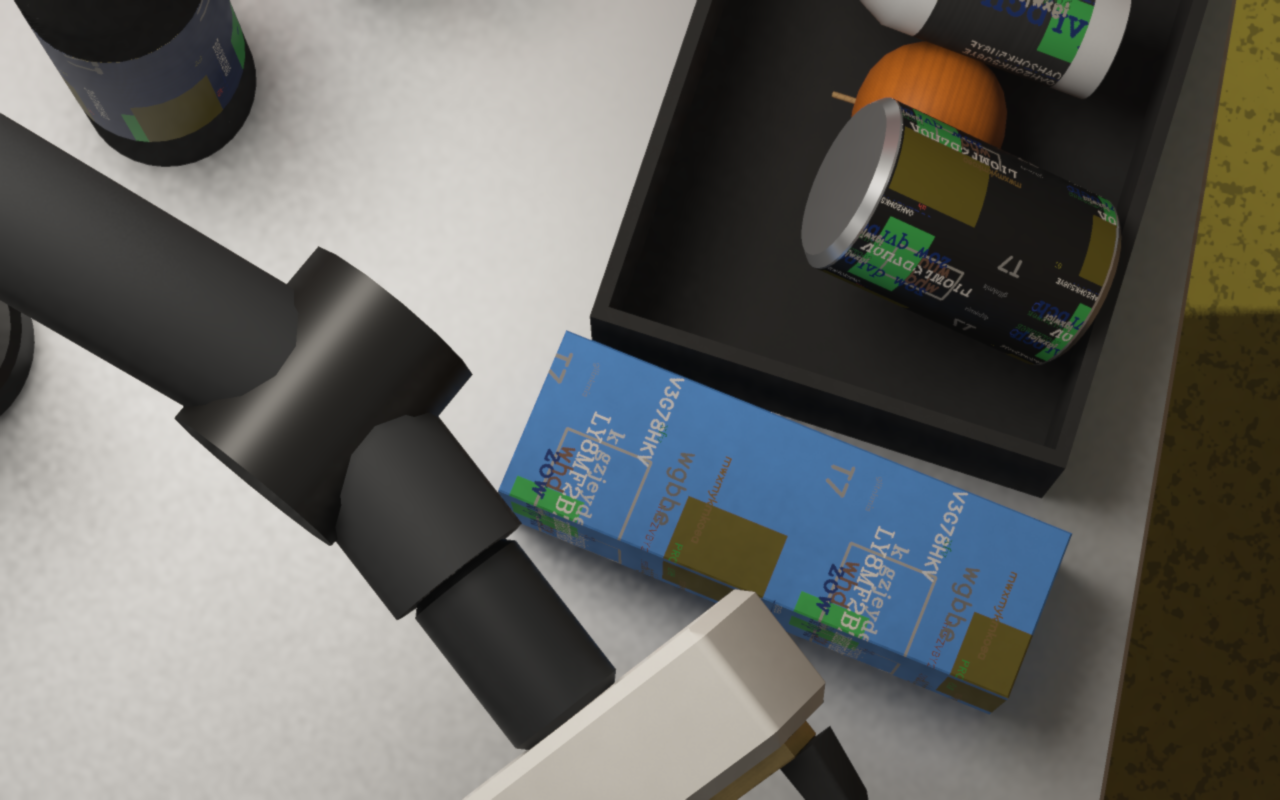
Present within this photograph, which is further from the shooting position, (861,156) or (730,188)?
(730,188)

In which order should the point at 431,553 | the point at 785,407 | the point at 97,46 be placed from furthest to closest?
the point at 785,407, the point at 97,46, the point at 431,553

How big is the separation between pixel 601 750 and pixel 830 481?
0.318 meters

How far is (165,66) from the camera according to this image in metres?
1.197

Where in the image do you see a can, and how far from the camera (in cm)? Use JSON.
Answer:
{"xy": [961, 232], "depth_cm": 119.5}

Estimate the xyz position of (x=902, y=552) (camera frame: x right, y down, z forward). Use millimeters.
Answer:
(105, 61, 1219)

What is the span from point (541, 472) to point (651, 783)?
316mm

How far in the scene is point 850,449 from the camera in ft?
4.027

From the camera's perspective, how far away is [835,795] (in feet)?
3.026

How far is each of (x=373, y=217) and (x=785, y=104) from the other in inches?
7.27

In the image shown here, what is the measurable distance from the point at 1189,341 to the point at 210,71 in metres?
1.183

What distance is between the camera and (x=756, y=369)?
4.030 feet

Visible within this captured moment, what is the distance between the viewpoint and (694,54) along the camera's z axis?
4.127 feet

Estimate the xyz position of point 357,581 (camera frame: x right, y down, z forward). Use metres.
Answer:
(-0.119, 0.076, 1.288)

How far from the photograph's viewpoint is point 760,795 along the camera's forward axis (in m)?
1.270

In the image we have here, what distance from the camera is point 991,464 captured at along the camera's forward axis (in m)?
1.259

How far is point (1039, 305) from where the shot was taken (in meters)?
1.211

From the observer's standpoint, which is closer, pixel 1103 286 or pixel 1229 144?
pixel 1103 286
